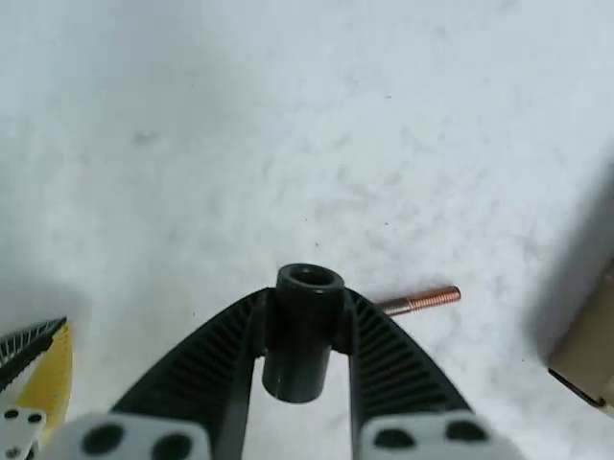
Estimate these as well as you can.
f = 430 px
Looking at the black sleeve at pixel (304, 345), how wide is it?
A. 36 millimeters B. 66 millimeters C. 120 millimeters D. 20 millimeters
D. 20 millimeters
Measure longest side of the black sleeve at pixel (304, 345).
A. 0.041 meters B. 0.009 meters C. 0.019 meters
A. 0.041 meters
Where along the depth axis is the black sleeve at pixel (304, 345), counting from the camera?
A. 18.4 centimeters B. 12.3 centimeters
B. 12.3 centimeters
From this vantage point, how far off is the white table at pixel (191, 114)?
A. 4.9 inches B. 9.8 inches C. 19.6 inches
B. 9.8 inches
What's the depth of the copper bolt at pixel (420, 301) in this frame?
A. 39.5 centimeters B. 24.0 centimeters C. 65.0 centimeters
B. 24.0 centimeters
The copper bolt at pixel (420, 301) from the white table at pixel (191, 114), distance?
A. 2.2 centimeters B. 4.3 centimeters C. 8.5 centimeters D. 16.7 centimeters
D. 16.7 centimeters
